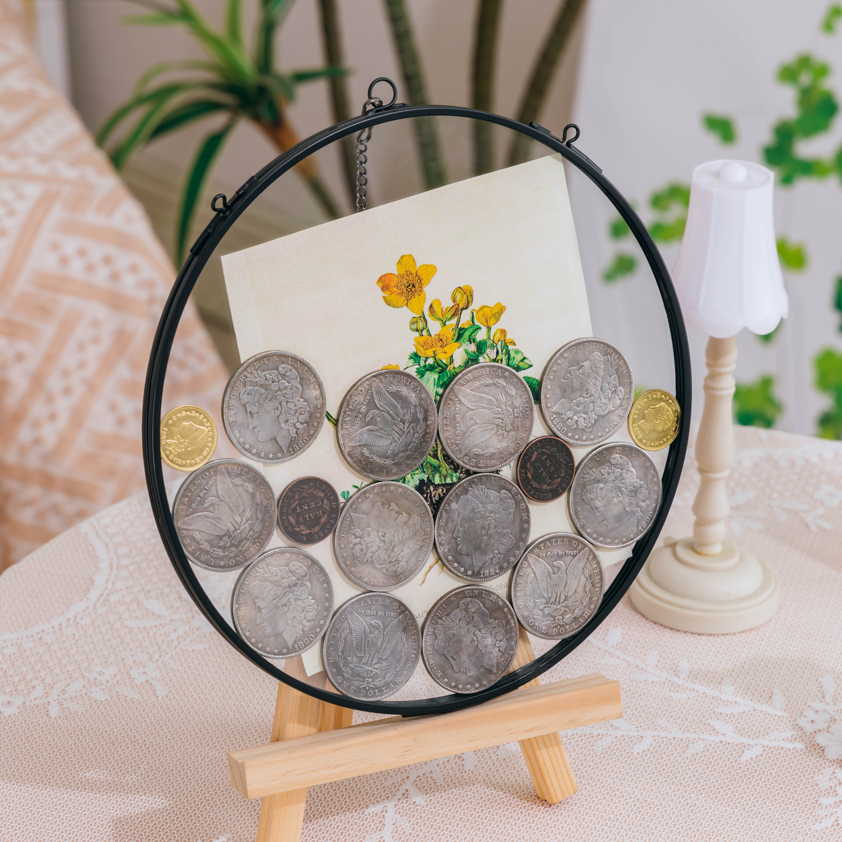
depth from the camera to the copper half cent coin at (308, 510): 434 millimetres.
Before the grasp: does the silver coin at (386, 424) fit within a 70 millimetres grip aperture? Yep.
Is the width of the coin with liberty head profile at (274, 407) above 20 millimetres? Yep.
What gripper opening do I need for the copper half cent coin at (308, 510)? 23 millimetres.
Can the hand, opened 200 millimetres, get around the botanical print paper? Yep.
